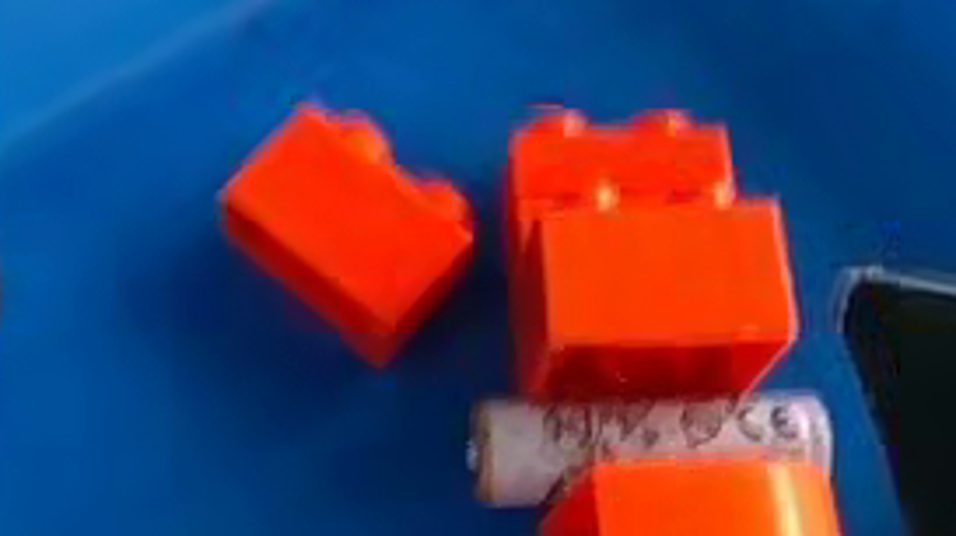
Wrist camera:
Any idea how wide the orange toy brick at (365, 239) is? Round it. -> About 0.02 meters.
